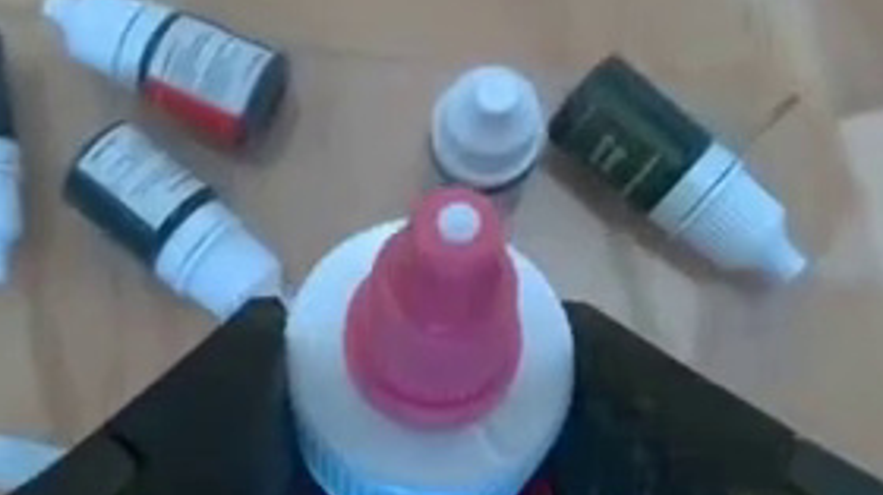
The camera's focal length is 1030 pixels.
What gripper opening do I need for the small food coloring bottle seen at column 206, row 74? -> approximately 0.017 metres
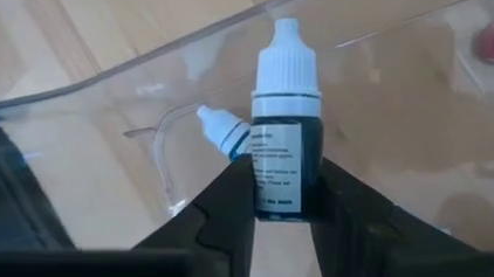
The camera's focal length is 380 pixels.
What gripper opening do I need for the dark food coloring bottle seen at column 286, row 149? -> approximately 0.017 metres
